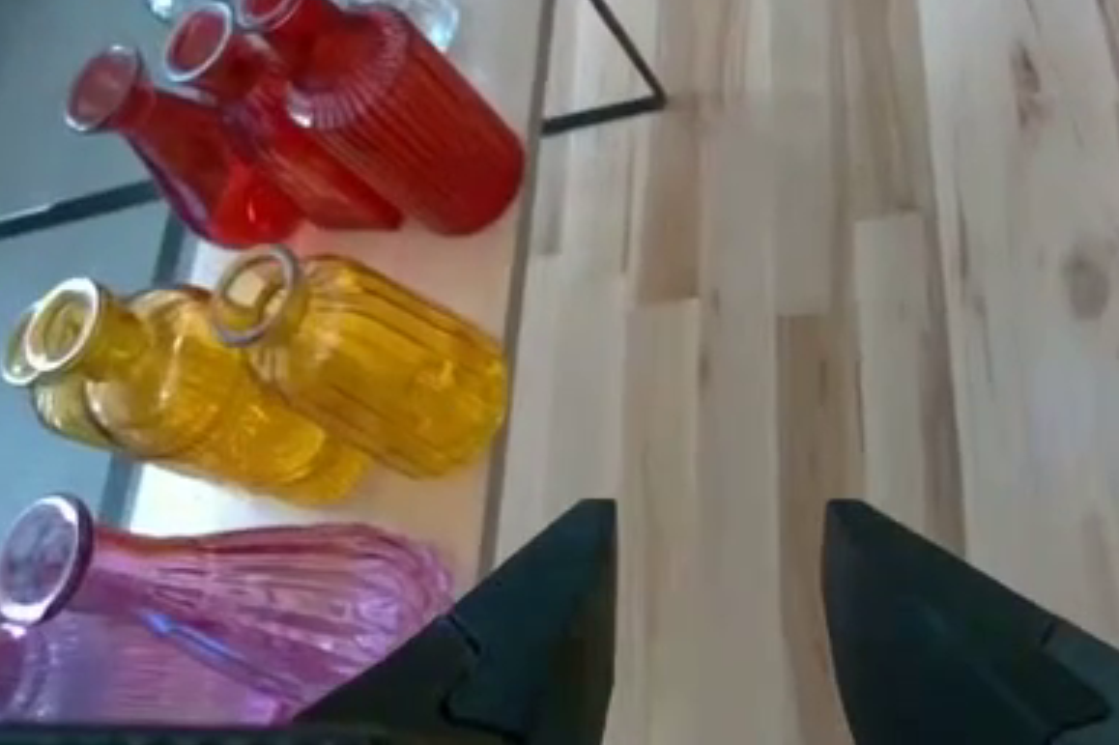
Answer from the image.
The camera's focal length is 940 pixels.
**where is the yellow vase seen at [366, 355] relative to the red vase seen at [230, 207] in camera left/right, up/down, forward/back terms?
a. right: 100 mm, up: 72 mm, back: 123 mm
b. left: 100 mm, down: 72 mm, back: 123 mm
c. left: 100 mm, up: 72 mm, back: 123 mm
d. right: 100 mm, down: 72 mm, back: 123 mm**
d.

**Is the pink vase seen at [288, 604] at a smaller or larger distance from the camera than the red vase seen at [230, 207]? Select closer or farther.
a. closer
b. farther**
a.

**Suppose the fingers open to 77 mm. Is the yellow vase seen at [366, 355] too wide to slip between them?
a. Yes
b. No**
b.

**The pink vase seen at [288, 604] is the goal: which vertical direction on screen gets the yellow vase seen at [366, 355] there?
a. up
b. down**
b.

